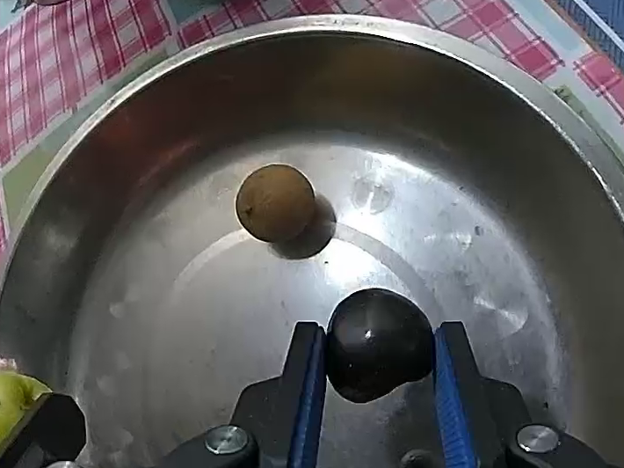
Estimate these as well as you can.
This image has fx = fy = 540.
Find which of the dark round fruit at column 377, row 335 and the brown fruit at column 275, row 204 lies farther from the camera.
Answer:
brown fruit
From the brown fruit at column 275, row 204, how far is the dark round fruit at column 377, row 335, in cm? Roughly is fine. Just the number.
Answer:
6
